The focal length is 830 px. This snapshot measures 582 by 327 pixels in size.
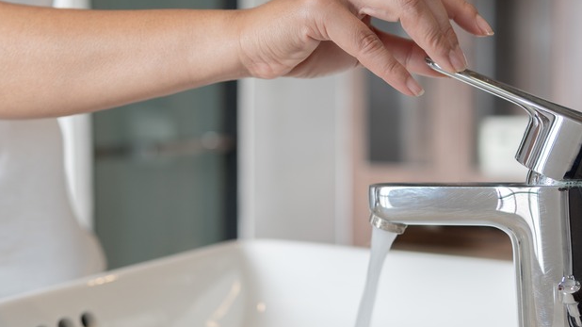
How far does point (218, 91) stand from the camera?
292cm

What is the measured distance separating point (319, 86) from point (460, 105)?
55 cm

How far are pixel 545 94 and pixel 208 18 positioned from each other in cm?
238

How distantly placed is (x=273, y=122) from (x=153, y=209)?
1.82 ft

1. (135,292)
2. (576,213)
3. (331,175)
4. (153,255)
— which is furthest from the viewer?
(331,175)

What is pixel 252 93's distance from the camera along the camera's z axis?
112 inches

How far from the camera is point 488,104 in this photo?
9.33 feet

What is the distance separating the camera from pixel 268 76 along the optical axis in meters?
0.58

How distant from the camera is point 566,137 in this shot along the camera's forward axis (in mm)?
458

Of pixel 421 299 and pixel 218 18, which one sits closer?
pixel 218 18

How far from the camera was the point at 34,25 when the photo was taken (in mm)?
516

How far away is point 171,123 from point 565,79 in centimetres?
128

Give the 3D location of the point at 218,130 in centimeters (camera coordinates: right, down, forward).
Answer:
(-26, -12, 294)

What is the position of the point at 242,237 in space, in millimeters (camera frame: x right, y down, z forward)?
(-177, 267, 3010)

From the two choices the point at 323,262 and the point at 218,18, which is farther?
the point at 323,262

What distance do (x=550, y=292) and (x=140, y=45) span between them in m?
0.29

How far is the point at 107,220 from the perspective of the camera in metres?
2.49

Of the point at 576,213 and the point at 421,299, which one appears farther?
the point at 421,299

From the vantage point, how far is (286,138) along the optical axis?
118 inches

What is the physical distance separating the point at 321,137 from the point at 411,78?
2635mm

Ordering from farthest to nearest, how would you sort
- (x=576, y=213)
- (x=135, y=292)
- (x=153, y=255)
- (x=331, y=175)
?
(x=331, y=175)
(x=153, y=255)
(x=135, y=292)
(x=576, y=213)

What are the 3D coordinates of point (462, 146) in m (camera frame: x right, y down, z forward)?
(0.60, -0.06, 2.92)

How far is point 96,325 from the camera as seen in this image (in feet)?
2.24
